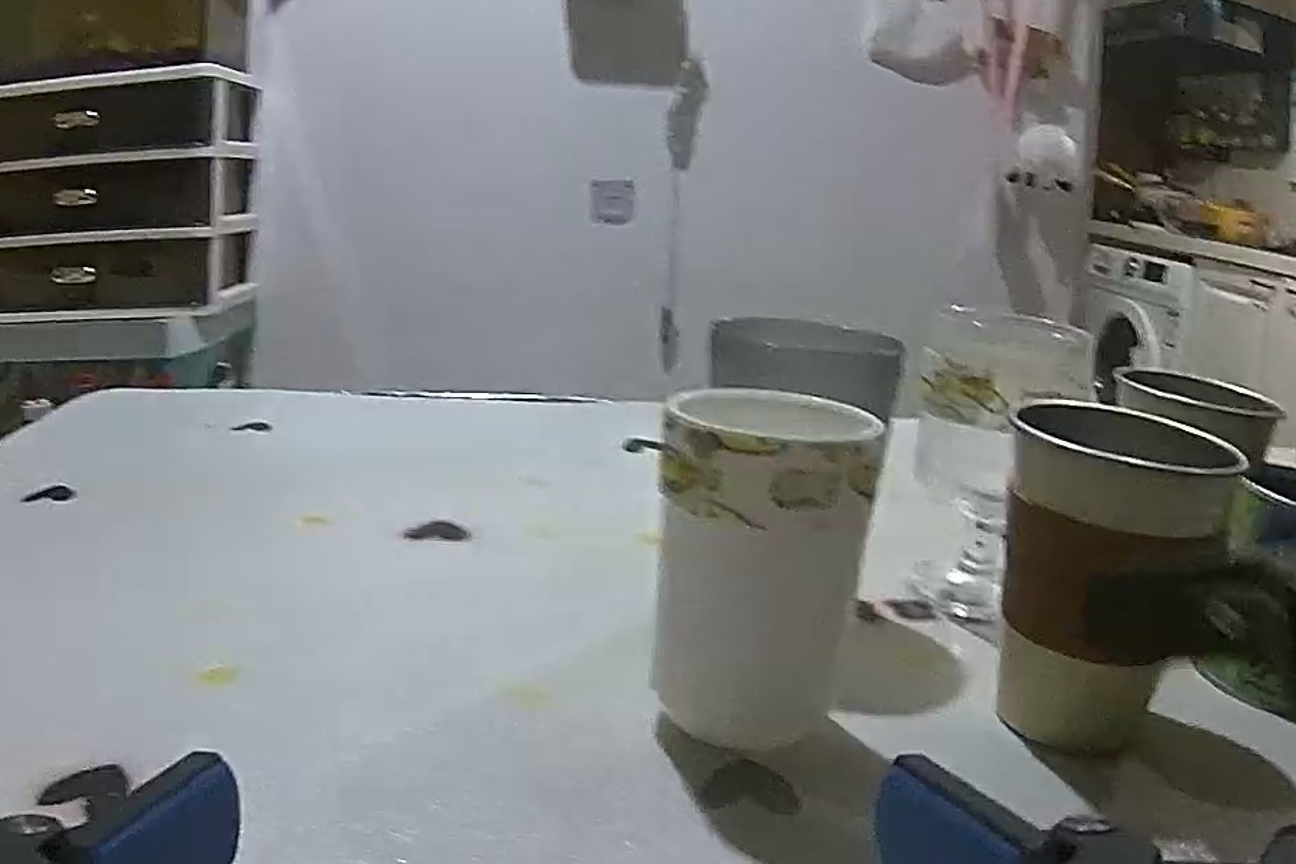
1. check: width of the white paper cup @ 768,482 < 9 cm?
Yes.
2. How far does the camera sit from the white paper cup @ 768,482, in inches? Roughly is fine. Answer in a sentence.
The camera sees the white paper cup @ 768,482 at a depth of 11 in.
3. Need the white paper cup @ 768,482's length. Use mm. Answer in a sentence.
The span of the white paper cup @ 768,482 along its longest direction is 109 mm.
